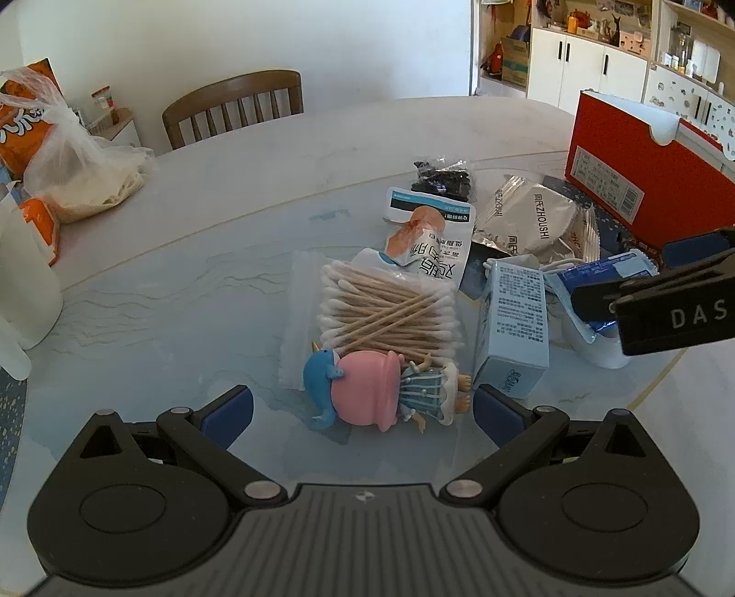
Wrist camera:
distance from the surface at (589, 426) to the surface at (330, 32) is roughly 113.8 cm
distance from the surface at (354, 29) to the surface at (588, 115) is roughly 91.5 cm
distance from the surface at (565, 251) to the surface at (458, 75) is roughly 119.8 cm
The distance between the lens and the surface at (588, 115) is 24.7 cm.
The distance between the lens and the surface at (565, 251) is 20.9 cm.
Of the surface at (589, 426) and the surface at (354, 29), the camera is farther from the surface at (354, 29).
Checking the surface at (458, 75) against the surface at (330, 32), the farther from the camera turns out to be the surface at (458, 75).
